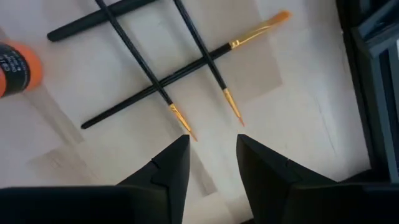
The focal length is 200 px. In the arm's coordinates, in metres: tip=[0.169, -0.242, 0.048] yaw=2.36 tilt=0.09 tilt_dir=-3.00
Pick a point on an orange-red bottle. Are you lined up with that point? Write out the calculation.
Orange-red bottle: at (15, 69)
Where the gripper would land: (208, 114)
Offset right in the picture ~ -0.120 m
Offset up in the picture ~ 0.039 m
Picture right, in the arm's axes = (cos(yaw), sin(yaw)) = (cos(2.36), sin(2.36)) = (-0.710, 0.704)
Picture up, in the arm's axes = (-sin(yaw), cos(yaw)) = (-0.704, -0.710)
Move = offset right * picture right + offset up * picture up = -0.120 * (-0.710, 0.704) + 0.039 * (-0.704, -0.710) = (0.058, -0.112) m
New position = tip + move = (0.169, -0.242) + (0.058, -0.112) = (0.227, -0.354) m
Length of the move = sqrt(0.058**2 + (-0.112)**2) = 0.126 m
Lined up (within 0.02 m)? 0.126 >= 0.02, so no
